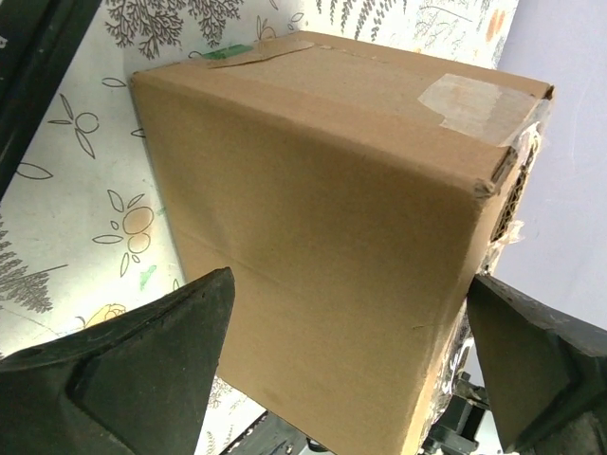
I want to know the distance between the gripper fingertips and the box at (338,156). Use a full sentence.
The box lies roughly 6.2 centimeters from the fingertips.
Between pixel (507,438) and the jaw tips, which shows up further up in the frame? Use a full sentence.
In the frame, the jaw tips appear further up.
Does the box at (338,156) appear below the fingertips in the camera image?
No.
